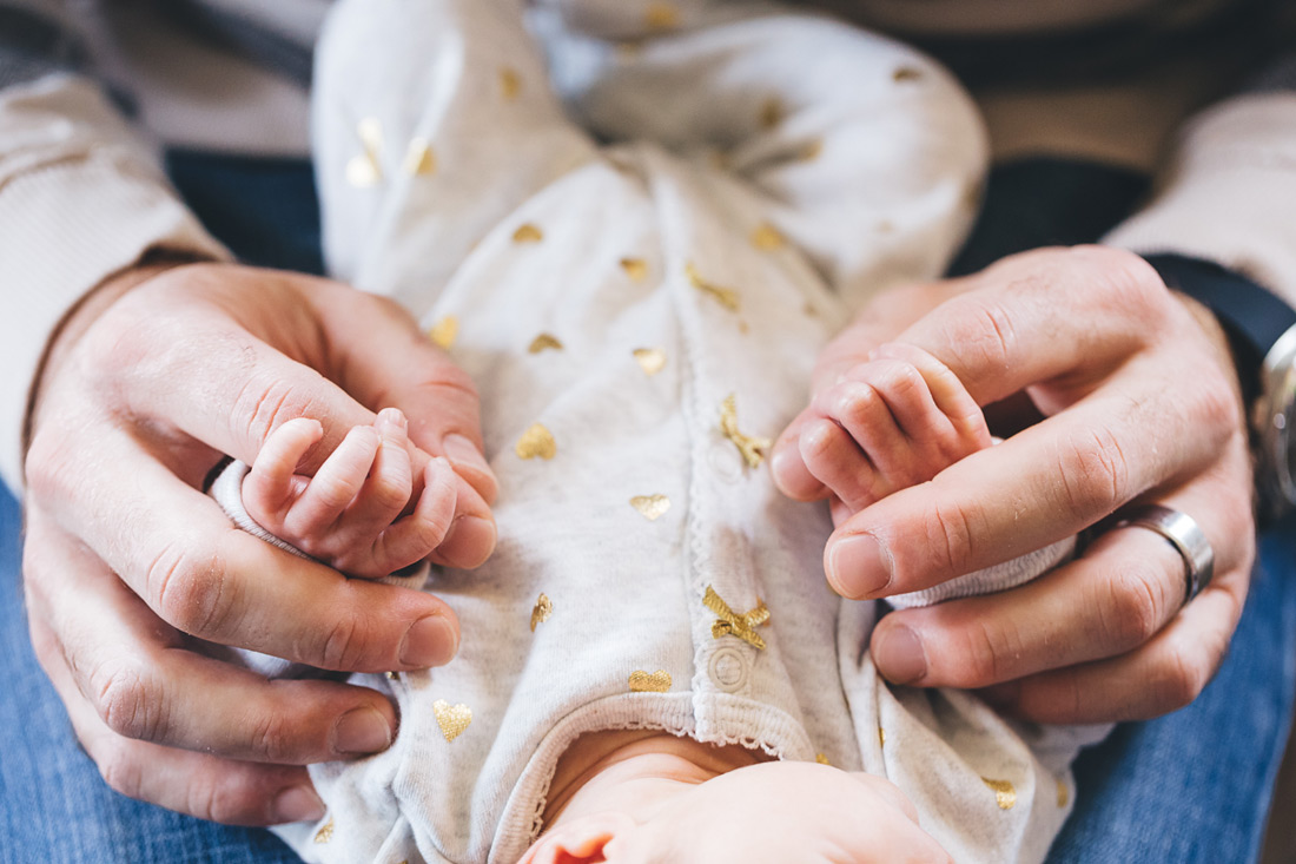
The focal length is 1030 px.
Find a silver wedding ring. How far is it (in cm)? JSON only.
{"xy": [1177, 539], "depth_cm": 19.7}
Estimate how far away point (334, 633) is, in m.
0.17
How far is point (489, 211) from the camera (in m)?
0.26
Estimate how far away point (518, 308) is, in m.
0.24
